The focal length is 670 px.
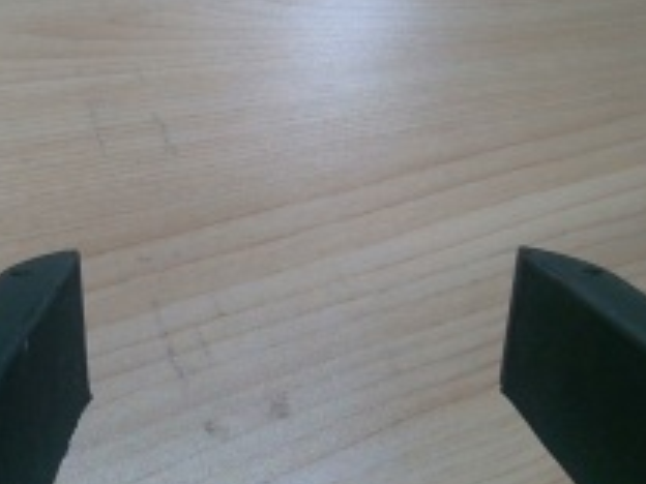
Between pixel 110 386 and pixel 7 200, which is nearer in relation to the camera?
pixel 110 386

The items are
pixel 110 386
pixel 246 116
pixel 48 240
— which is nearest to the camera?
pixel 110 386

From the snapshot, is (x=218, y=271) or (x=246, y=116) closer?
(x=218, y=271)

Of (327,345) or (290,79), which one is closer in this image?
(327,345)

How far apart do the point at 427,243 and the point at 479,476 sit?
7.1 cm

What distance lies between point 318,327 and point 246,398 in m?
0.029

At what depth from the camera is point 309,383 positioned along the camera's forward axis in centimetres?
17.4

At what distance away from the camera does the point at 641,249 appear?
229mm

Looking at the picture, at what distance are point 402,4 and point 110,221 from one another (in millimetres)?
164

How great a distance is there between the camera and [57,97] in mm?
215

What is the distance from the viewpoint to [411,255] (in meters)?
0.207

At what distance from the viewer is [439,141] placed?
0.240m

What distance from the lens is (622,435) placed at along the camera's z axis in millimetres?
82

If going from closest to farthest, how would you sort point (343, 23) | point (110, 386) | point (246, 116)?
point (110, 386) → point (246, 116) → point (343, 23)

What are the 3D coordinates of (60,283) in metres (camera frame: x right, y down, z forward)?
(-0.035, 0.006, 0.085)

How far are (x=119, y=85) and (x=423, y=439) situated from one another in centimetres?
15.0

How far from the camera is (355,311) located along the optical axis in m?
0.191

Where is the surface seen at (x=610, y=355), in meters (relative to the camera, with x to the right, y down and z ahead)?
(0.033, 0.013, 0.085)

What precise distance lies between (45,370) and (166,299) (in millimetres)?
101

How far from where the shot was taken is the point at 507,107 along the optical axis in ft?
0.852

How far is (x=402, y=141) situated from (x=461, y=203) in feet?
0.100

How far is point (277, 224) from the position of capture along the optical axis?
0.667ft

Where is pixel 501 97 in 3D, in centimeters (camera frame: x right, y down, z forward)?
(6.5, -5.3, 26.2)
